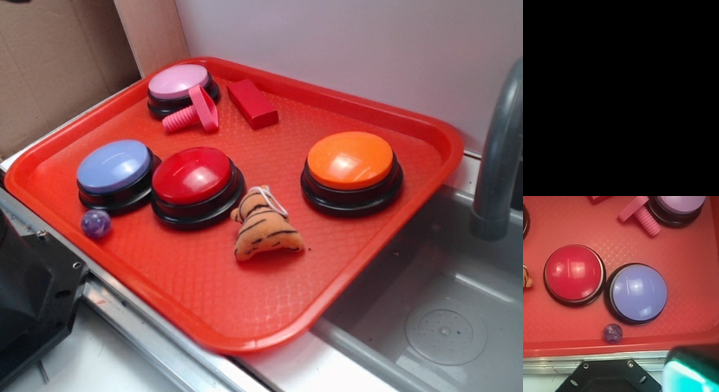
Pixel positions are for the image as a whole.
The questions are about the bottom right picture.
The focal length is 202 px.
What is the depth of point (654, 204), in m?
0.279
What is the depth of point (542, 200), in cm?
29.7
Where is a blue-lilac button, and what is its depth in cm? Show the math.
Pixel: (637, 291)
Edges: (621, 319), (653, 268)
Apparent size = √((653 − 621)² + (319 − 268)²) = 60 px
Actual size ≈ 8.0 cm
Distance = focal length × actual size ÷ apparent size = 202 × 8.0 ÷ 60 = 26.9 cm
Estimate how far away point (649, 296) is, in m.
0.260
